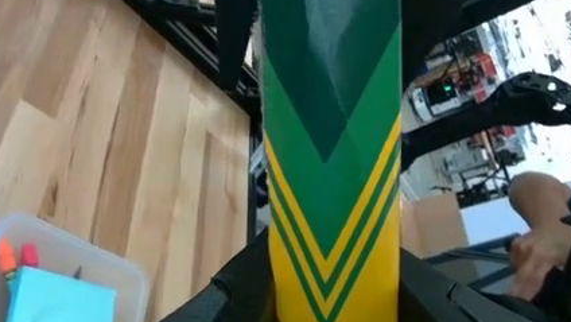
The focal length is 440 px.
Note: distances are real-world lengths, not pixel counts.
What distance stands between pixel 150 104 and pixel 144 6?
0.127 metres

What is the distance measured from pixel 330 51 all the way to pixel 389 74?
10 millimetres

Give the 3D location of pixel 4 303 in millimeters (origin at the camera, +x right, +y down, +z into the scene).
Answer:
(-193, 98, 295)

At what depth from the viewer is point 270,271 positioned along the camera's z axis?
7.8cm

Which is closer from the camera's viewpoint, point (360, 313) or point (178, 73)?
point (360, 313)

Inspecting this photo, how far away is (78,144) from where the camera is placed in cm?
40.0

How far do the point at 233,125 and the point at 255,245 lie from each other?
0.569 m

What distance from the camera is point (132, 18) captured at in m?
0.530

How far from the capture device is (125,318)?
1.164 ft

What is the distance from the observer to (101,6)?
1.608 ft

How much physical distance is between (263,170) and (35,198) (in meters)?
0.355

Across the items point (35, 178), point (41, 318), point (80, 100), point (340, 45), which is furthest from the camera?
point (80, 100)

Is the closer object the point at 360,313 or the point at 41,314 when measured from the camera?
the point at 360,313

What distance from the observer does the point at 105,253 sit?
340 mm

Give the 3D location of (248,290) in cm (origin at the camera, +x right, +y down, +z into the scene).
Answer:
(-0.6, 2.1, 7.0)

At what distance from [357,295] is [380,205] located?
16 millimetres

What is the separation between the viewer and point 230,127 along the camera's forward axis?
0.645 metres

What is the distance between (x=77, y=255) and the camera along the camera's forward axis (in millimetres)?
332

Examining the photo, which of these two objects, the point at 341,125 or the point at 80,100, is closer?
the point at 341,125

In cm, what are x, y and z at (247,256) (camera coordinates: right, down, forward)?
(-0.7, 1.9, 8.4)

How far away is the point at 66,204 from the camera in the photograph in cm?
36.8

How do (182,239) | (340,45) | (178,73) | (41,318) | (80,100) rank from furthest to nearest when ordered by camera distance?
(178,73) → (182,239) → (80,100) → (41,318) → (340,45)

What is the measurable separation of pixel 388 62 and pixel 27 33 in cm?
42.0
